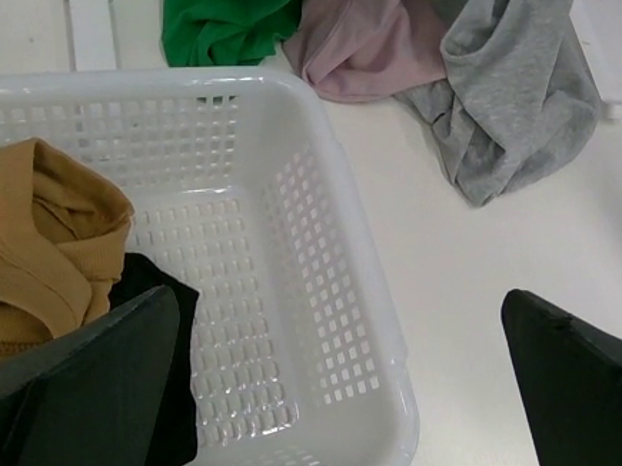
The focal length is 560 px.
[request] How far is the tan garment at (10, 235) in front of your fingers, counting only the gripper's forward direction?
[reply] roughly 83 mm
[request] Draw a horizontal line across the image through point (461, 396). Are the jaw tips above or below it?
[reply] above
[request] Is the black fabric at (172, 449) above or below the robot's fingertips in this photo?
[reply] below
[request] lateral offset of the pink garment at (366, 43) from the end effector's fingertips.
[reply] right by 13 mm
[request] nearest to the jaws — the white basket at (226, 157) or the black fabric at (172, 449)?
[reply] the black fabric
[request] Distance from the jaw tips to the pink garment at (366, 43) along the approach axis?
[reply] roughly 343 mm
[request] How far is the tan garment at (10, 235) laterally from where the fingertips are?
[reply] left by 160 mm
